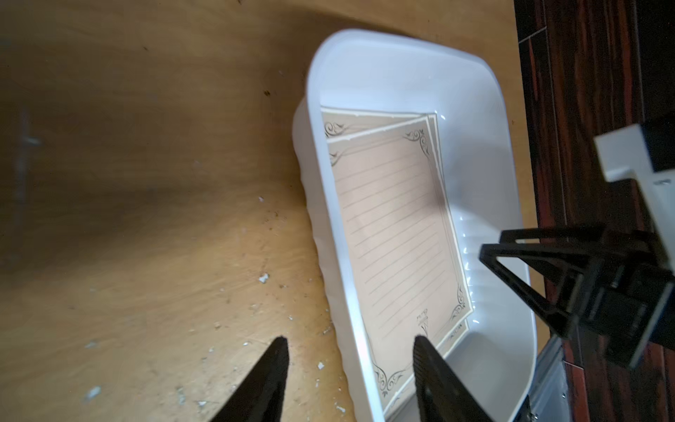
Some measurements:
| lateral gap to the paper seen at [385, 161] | right: 0.042 m |
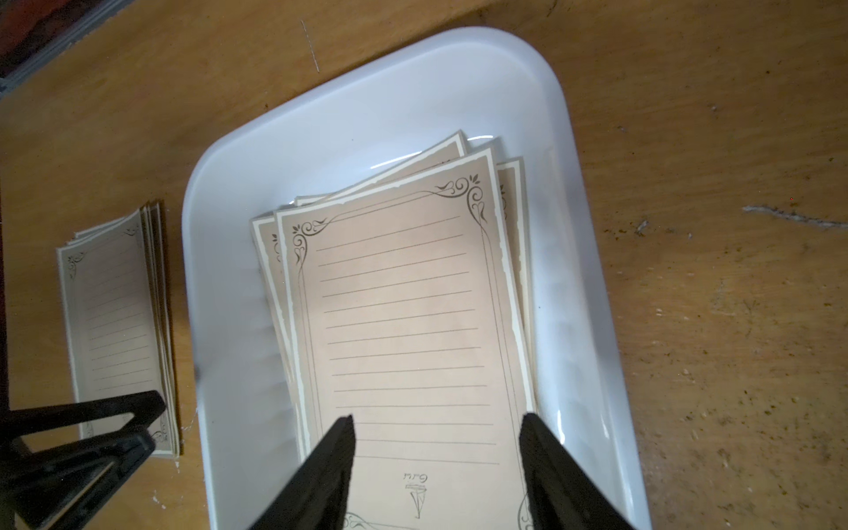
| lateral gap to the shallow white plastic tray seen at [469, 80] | right: 0.020 m |
